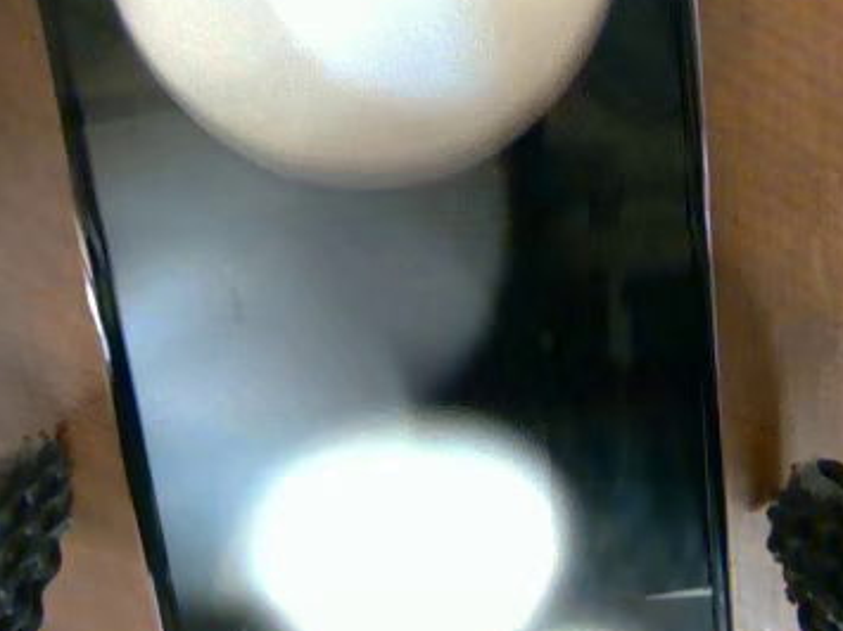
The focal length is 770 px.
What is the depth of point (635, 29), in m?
0.08
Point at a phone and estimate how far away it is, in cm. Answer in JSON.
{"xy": [487, 295], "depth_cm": 8.8}
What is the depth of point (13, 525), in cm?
8.4
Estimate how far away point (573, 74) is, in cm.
8.4
